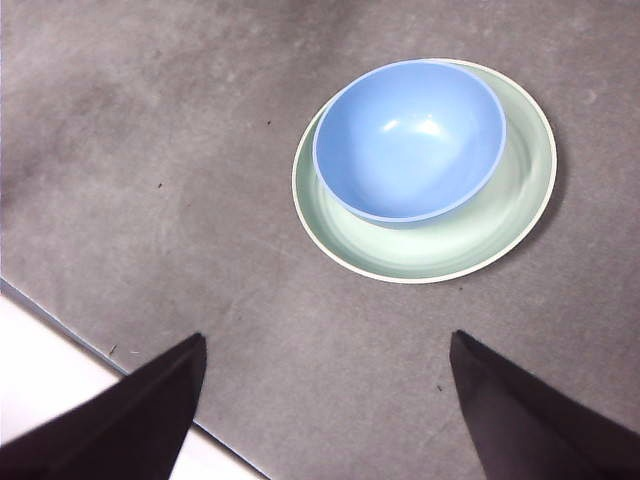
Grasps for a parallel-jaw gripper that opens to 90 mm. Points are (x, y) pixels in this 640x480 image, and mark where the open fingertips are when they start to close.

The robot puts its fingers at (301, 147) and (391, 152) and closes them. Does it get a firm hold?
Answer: Yes

